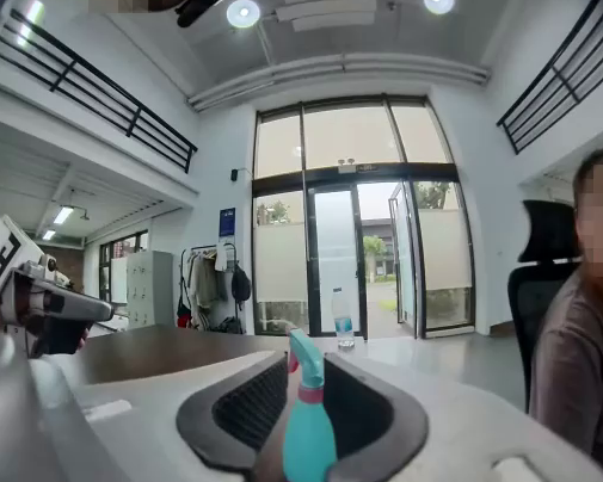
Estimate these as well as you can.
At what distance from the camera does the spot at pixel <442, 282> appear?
2.17 m.
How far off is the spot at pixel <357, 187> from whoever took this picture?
2.70 m.
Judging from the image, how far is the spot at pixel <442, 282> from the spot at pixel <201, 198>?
4.06 m.
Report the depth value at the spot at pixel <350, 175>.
2.70 m.
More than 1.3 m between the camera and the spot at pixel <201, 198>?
Yes.
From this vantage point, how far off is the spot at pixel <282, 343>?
0.65 m.
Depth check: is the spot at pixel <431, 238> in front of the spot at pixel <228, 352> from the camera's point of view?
No.
